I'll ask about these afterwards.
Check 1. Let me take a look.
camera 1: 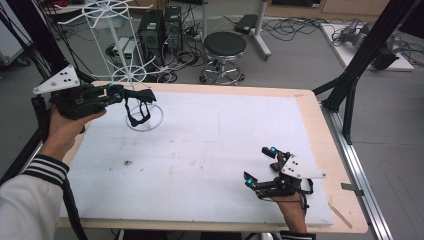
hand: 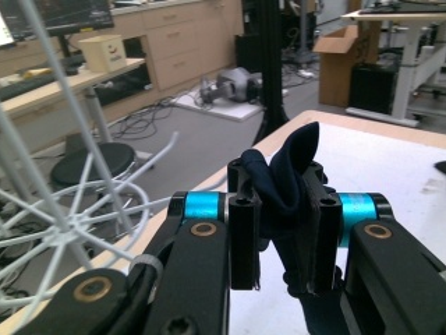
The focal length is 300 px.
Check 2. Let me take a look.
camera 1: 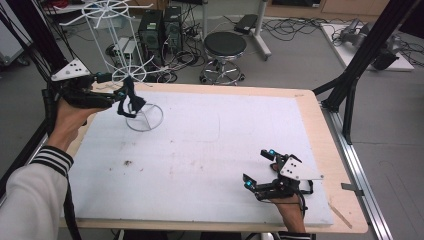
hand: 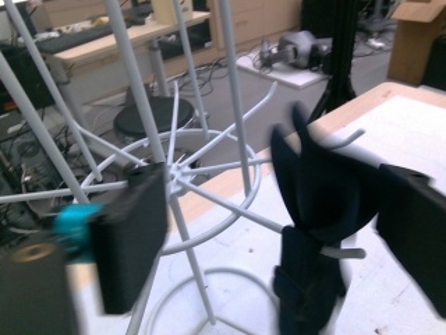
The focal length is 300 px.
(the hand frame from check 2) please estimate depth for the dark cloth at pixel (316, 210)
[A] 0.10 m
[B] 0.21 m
[A] 0.10 m

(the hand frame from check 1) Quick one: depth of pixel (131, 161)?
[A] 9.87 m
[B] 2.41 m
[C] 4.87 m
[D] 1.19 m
[D] 1.19 m

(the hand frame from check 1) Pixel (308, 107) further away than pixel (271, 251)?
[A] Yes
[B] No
[A] Yes

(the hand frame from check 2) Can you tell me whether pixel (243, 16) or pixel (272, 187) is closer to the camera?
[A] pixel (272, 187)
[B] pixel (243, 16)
[A] pixel (272, 187)

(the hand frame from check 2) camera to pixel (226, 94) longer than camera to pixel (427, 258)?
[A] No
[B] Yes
[B] Yes

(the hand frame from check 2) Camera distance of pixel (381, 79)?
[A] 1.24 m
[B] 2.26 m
[B] 2.26 m

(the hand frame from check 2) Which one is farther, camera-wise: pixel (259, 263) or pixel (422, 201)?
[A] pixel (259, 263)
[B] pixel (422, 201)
[A] pixel (259, 263)

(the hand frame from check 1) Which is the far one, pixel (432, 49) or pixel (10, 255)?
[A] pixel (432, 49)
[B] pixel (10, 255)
[A] pixel (432, 49)

